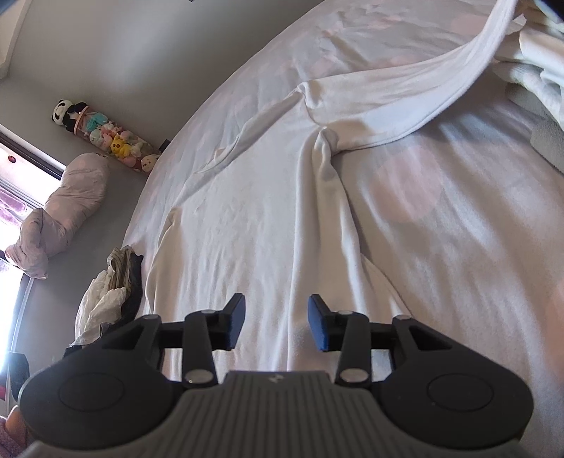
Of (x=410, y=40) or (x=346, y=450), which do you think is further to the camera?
(x=410, y=40)

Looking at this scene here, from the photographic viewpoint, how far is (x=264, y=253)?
0.288m

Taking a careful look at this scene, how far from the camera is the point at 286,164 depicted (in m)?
0.338

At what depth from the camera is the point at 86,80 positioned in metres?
1.469

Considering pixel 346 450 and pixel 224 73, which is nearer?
pixel 346 450

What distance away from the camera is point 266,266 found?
27.5 centimetres

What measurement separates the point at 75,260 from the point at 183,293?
1587 mm

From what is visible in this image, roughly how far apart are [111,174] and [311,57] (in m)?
2.024

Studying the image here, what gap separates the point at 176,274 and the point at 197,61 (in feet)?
5.909

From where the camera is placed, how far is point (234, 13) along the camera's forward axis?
127.9 centimetres

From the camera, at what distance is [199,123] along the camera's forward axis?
34.89 inches

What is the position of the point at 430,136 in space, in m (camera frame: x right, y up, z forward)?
(0.138, 0.090, 0.195)

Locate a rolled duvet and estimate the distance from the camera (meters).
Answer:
(67,211), 1.346 meters

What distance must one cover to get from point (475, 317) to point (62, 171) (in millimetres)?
2467

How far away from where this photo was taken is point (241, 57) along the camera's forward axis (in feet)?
5.098

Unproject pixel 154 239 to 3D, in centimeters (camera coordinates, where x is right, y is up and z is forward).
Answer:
(-31.3, -0.6, 62.3)

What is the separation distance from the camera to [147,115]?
185.9 centimetres

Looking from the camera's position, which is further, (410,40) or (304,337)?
(410,40)
